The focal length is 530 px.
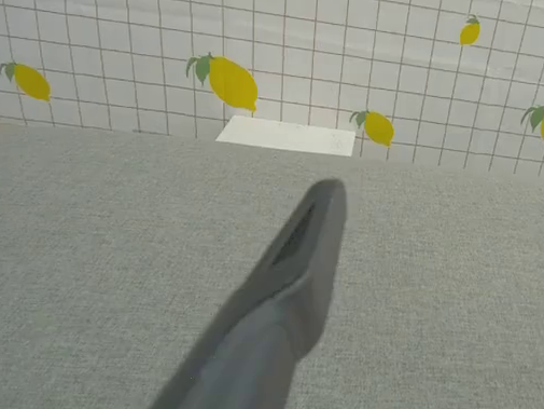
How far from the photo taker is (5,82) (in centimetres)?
104.0

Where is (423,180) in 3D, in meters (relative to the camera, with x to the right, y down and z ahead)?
(0.119, -0.019, 0.406)

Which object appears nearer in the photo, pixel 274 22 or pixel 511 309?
pixel 511 309

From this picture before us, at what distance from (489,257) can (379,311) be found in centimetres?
8.9

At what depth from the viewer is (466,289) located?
289mm

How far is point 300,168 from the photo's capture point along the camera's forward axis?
41.7 cm

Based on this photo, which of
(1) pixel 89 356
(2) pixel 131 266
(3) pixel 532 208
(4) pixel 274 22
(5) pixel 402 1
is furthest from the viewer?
(4) pixel 274 22

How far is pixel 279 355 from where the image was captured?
80 millimetres

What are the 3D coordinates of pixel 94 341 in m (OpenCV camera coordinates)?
(-0.078, 0.062, 0.276)

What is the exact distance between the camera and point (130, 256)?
32.7 cm

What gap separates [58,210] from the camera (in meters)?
0.37

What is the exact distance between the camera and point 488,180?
1.356 feet

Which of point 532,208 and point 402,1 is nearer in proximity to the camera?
point 532,208

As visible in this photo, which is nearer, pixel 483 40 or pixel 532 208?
pixel 532 208

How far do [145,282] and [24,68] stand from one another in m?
0.84

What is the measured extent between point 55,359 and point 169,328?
4.7 cm

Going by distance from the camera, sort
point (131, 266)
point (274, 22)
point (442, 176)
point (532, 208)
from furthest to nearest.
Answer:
point (274, 22) > point (442, 176) > point (532, 208) > point (131, 266)

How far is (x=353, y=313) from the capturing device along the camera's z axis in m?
0.28

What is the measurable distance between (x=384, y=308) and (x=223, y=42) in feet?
2.36

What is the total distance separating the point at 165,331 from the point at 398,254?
133mm

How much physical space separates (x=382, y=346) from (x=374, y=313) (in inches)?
0.87

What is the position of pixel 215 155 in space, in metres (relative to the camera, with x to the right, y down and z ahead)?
(-0.042, -0.039, 0.435)

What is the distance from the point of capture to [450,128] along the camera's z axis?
90.0cm
